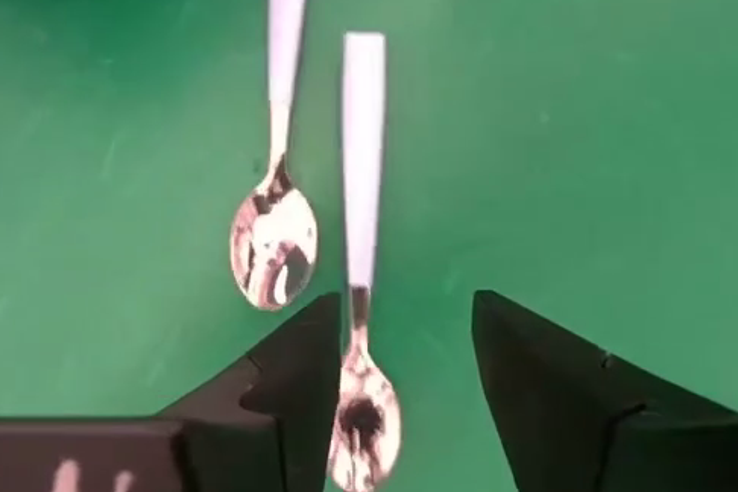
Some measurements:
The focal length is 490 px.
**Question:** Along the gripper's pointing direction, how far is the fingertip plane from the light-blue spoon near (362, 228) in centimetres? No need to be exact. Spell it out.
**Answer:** seven centimetres

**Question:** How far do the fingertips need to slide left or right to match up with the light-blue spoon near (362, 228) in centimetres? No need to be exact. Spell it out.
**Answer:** one centimetre left

